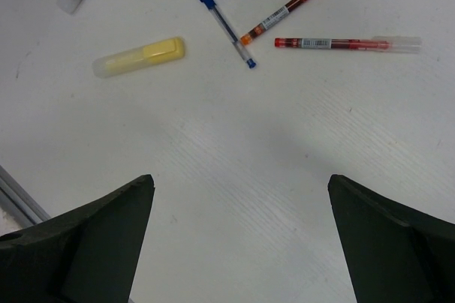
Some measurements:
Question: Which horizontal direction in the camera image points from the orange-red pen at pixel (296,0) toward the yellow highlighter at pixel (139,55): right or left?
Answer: left

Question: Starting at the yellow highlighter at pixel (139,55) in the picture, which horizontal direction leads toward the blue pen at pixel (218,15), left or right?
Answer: right

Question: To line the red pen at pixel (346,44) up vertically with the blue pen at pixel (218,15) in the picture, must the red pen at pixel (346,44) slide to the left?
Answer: yes

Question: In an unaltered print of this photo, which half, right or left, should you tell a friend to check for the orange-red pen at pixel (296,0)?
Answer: right

